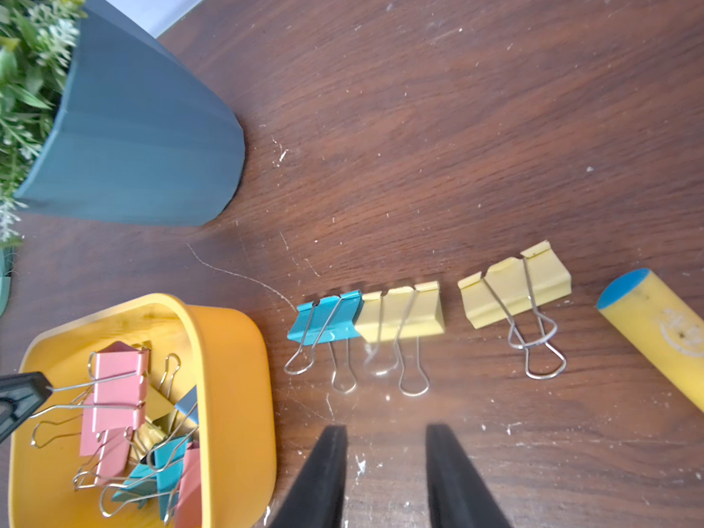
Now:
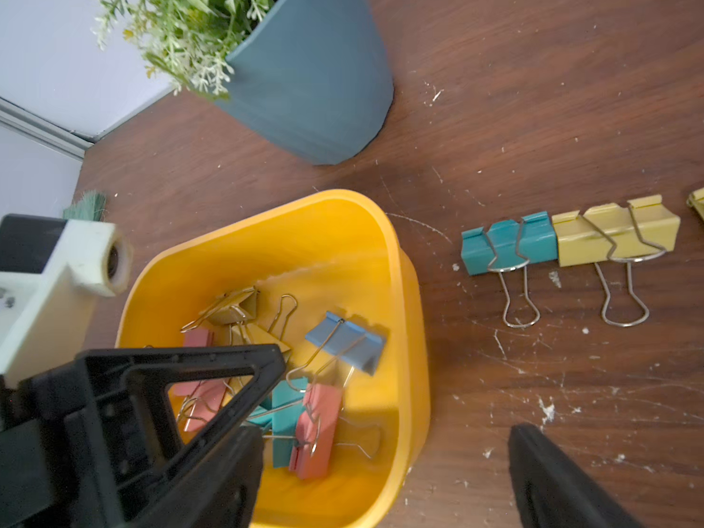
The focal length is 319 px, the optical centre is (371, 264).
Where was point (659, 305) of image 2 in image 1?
[436, 378]
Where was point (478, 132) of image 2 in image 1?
[315, 200]
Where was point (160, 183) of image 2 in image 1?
[57, 227]
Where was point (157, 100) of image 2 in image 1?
hidden
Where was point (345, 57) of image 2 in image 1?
[158, 157]
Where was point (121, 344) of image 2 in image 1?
hidden
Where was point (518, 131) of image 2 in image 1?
[345, 202]
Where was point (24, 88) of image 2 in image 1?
out of view
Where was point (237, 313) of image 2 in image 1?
hidden
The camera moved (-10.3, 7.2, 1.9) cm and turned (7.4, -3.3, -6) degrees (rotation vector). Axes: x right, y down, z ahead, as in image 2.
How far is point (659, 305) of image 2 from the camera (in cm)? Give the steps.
In image 1: (436, 378)
Lens distortion: small, but non-square pixels can throw off triangulation
Depth by eye ≈ 16.0 cm
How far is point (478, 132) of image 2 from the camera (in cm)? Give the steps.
In image 1: (315, 200)
Lens distortion: small, but non-square pixels can throw off triangulation
Depth by eye ≈ 23.4 cm
